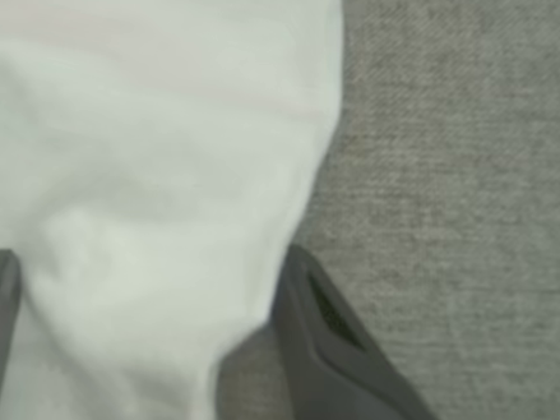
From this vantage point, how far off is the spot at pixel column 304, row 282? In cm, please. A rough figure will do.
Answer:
10cm
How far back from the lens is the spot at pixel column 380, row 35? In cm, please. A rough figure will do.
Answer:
12cm
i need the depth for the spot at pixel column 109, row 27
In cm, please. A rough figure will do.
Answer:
11cm
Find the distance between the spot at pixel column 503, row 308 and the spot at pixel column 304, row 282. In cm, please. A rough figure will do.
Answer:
3cm
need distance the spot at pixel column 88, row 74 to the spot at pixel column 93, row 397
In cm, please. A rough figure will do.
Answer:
5cm
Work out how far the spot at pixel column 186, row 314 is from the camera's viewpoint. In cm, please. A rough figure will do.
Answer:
9cm
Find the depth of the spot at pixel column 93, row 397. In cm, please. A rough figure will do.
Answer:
9cm
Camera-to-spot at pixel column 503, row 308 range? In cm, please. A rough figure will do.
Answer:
11cm
